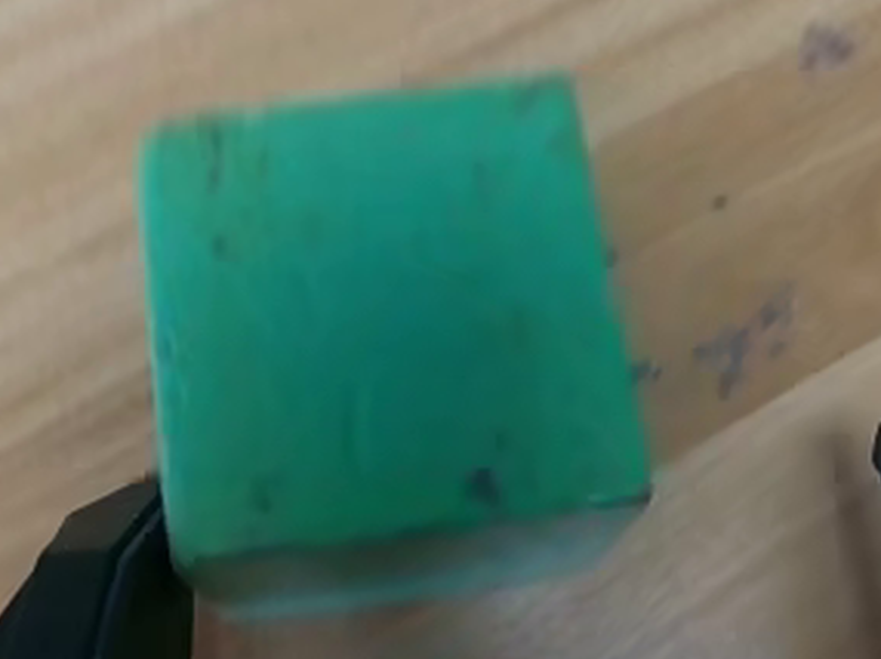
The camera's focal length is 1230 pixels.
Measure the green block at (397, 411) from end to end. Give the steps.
Real span ≈ 5.2 cm
Edge pixels: (358, 98), (420, 596)
Span in the image = √((420 - 358)² + (596 - 98)²) = 502 px
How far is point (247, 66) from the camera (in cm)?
16.2
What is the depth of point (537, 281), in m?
0.113
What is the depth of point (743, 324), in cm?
15.1
